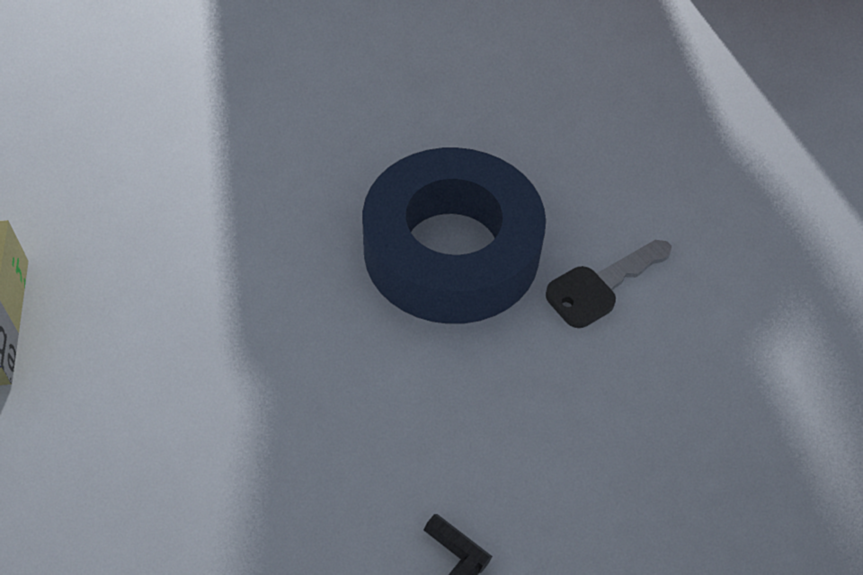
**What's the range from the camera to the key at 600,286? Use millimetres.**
342 millimeters

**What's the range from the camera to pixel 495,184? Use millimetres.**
345 millimeters

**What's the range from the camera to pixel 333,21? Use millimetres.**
417 millimeters

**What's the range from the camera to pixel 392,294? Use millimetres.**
334 millimeters

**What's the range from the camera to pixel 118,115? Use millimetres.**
384 millimeters

